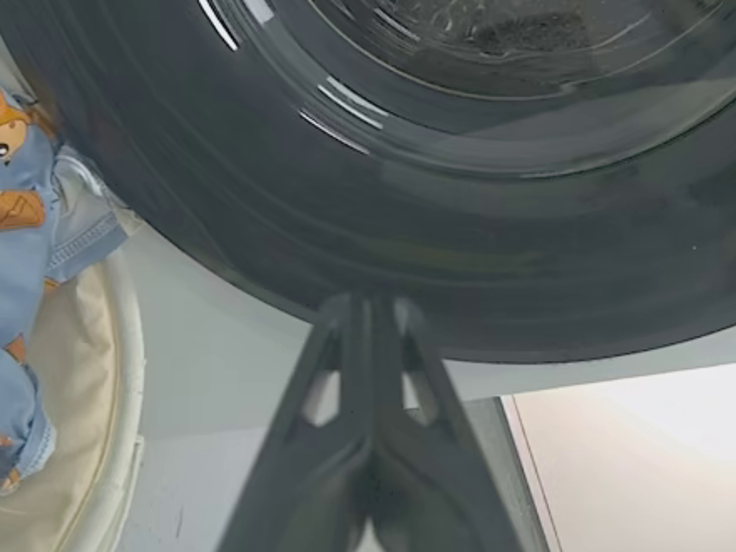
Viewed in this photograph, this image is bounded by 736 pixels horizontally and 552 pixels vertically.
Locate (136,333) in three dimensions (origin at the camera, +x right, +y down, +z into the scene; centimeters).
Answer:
(-13.0, 3.3, 47.0)

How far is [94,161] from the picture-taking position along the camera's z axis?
17.16 inches

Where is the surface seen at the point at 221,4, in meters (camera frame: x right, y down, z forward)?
(-0.072, -0.134, 0.402)

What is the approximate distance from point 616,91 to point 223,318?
28.7 cm

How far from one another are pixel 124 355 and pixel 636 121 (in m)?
0.303

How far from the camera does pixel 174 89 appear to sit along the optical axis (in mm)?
406

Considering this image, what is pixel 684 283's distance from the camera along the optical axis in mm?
401

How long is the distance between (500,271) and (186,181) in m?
0.170

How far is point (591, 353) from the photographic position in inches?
16.59

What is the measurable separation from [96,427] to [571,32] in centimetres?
32.0

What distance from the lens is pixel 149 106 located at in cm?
40.9

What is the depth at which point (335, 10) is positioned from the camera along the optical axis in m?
0.421

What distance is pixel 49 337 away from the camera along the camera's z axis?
478mm

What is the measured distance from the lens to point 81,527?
400 mm

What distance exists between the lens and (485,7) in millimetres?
407

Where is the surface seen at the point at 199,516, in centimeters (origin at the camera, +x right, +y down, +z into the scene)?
(-17.7, 25.4, 88.9)
